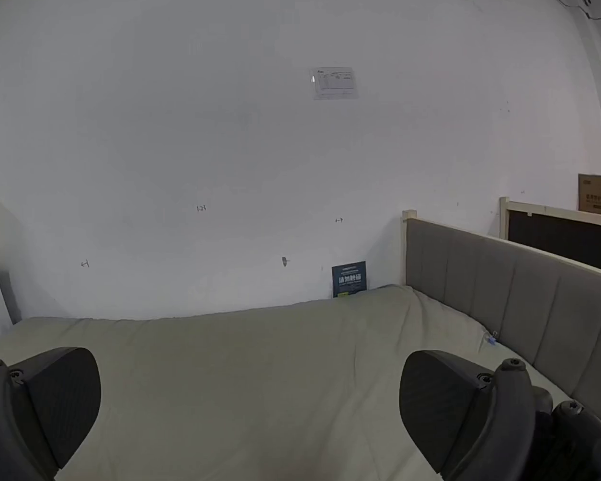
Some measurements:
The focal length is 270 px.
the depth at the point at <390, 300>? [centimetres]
109.9

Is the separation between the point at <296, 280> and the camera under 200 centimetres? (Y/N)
Y

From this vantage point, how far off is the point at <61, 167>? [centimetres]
91.8

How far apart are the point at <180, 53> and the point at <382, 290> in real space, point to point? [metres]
1.430

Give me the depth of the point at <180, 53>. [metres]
0.943

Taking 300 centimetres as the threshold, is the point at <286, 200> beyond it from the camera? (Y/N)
N

